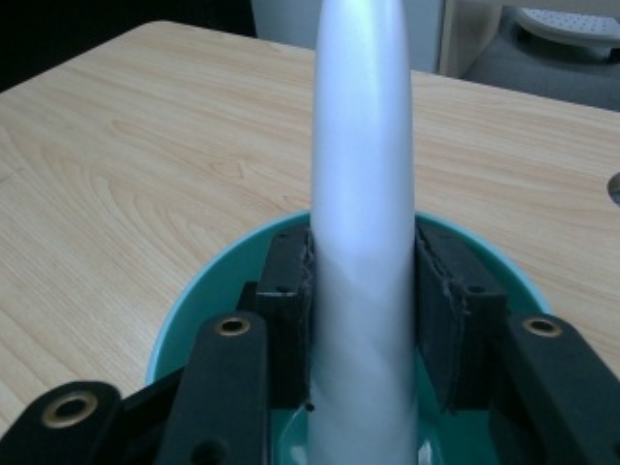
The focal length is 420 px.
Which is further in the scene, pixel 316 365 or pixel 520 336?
pixel 316 365

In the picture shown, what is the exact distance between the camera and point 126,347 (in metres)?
0.211

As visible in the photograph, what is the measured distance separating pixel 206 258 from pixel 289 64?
0.789 ft

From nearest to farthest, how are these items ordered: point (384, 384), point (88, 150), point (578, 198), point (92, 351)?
point (384, 384), point (92, 351), point (578, 198), point (88, 150)

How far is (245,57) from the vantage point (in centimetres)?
42.8

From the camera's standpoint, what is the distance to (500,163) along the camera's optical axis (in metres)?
0.272

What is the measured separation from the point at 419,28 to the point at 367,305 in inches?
53.80

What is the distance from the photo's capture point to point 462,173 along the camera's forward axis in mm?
270

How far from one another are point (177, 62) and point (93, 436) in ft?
1.460

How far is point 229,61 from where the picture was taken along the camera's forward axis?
42.5 cm

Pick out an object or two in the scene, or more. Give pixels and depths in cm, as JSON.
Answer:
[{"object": "toothbrush handle", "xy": [363, 243], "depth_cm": 8.9}]

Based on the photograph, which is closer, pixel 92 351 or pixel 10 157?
pixel 92 351

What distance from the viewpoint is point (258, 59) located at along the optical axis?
1.377 feet

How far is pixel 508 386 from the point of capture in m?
0.067

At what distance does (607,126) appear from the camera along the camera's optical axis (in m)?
0.285

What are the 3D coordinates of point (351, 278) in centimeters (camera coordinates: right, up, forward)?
(0.9, -1.0, 8.9)

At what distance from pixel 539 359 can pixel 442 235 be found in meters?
0.039

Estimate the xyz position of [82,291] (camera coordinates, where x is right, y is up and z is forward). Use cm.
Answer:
(-12.7, -3.3, 23.9)
